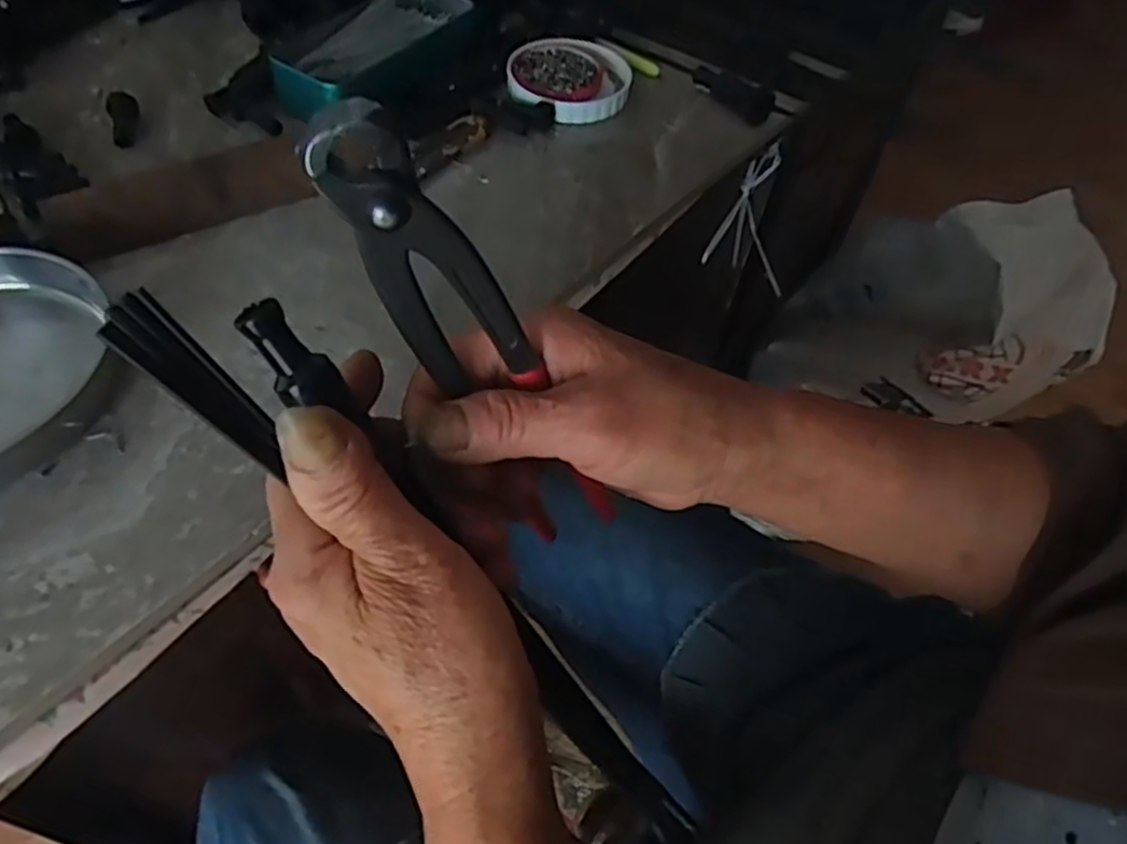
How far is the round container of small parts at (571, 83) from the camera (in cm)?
55.3
